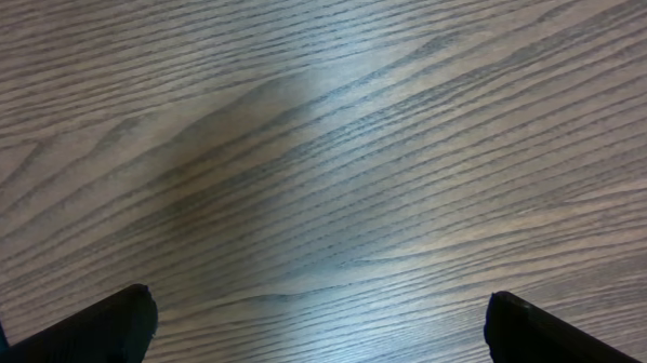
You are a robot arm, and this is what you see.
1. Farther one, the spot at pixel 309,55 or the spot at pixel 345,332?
The spot at pixel 345,332.
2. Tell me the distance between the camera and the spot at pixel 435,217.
~22.3 cm.
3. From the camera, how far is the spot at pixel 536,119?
~21.5 cm.
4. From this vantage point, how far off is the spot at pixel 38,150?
~19.4 cm.
